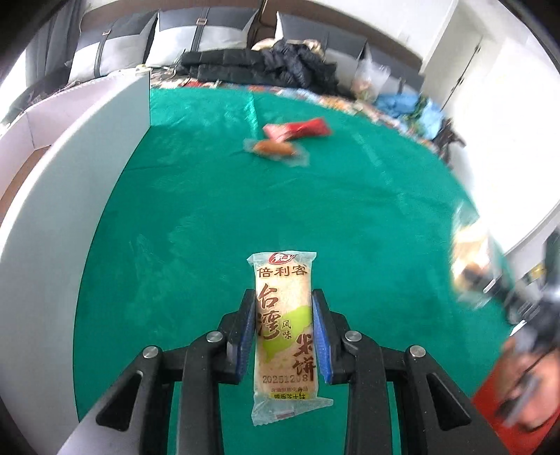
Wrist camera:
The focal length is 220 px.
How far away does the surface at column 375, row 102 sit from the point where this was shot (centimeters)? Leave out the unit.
104.5

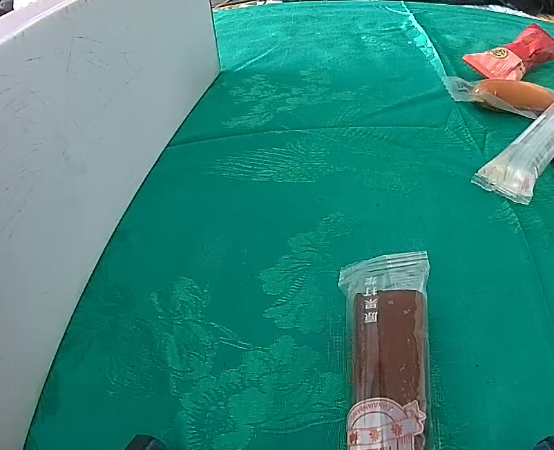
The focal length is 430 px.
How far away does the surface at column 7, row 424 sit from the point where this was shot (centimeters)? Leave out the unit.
10.9

